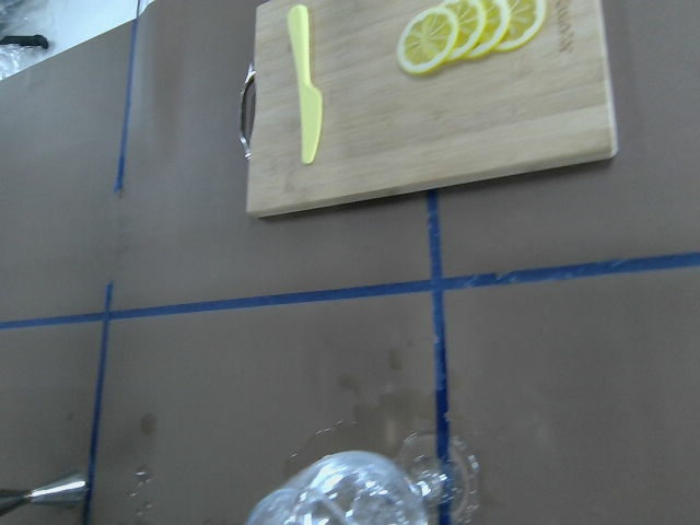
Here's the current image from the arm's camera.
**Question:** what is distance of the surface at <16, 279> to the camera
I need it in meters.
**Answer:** 0.689 meters

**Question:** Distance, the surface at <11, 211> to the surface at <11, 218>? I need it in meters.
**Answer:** 0.010 meters

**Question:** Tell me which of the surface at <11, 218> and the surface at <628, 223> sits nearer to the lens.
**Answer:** The surface at <628, 223>

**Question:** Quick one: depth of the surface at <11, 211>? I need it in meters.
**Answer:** 0.728 meters

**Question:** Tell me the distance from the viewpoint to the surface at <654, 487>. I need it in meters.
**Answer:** 0.329 meters

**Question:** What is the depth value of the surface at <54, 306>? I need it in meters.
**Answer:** 0.641 meters

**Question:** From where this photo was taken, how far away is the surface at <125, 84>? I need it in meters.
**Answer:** 0.664 meters

